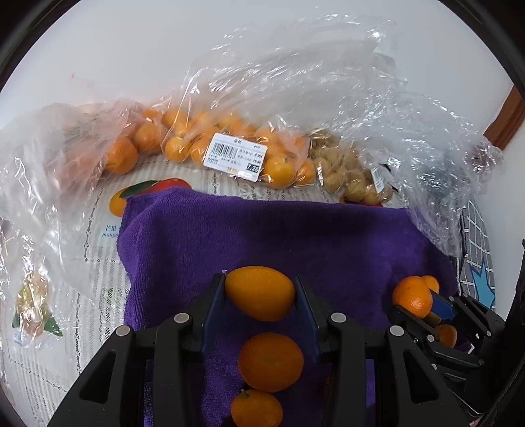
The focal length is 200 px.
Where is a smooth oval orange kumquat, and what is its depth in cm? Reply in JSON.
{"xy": [260, 293], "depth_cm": 10.1}
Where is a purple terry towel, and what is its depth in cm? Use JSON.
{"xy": [263, 236], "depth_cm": 15.8}
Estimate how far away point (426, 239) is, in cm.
18.7
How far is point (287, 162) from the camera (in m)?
0.19
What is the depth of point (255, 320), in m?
0.13
